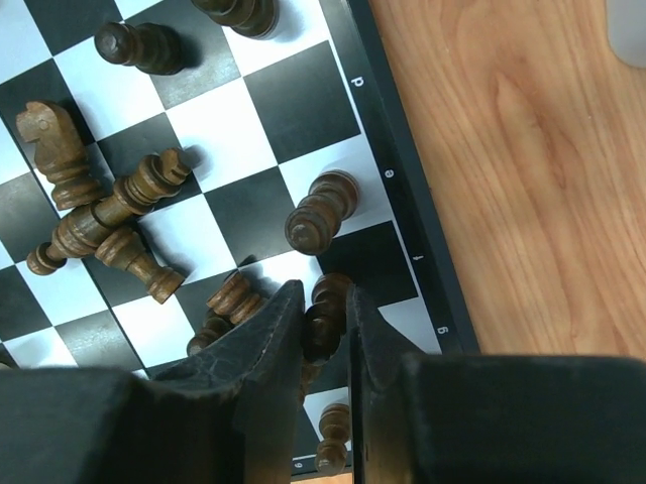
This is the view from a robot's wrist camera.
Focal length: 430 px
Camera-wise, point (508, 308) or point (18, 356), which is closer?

point (508, 308)

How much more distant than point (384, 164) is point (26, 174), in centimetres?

2.8 centimeters

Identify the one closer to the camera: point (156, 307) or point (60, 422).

point (60, 422)

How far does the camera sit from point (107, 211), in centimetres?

15.8 centimeters

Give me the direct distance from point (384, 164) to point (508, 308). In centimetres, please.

8.1 centimeters

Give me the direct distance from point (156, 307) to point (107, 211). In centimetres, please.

4.8 centimeters

